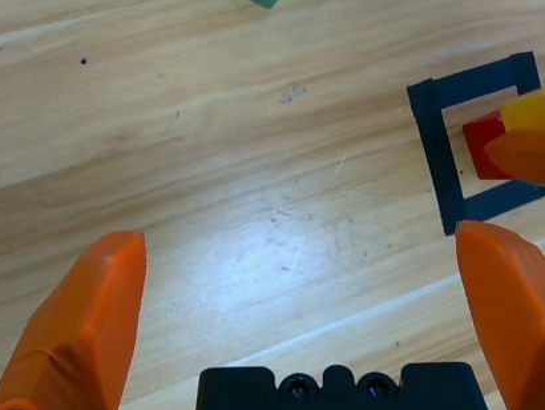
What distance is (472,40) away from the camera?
35.4cm

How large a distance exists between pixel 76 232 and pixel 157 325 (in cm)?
7.1

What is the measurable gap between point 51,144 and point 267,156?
4.87 inches

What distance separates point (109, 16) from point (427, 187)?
0.730 feet

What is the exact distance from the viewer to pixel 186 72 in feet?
1.005

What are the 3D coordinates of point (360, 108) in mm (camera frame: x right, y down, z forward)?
(56, -61, 335)

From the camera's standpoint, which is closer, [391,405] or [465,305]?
[391,405]

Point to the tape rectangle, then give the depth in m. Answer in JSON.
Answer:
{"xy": [436, 157], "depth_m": 0.349}

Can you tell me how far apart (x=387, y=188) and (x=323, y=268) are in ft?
0.219

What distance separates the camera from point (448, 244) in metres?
0.354

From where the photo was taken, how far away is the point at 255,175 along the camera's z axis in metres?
0.318

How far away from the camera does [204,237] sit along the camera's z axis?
1.022 ft

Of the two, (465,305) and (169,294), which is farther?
(465,305)

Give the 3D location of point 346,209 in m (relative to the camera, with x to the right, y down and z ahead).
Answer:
(0.047, 0.003, 0.334)

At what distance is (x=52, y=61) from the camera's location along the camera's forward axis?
0.944ft

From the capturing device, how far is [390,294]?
0.344 meters

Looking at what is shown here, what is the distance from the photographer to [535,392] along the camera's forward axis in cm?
10.1

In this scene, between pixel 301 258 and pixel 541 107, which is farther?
pixel 301 258
